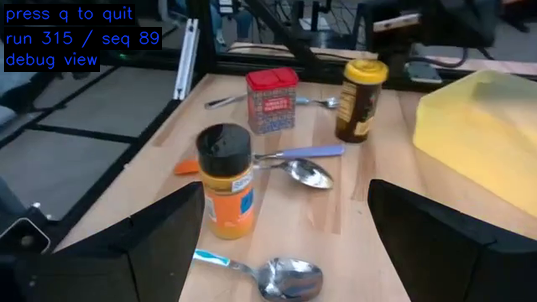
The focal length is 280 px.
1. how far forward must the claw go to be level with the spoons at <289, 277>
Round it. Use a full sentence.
Only counting the approach direction, the spoons at <289, 277> is forward of the fingertip plane by 8 centimetres.
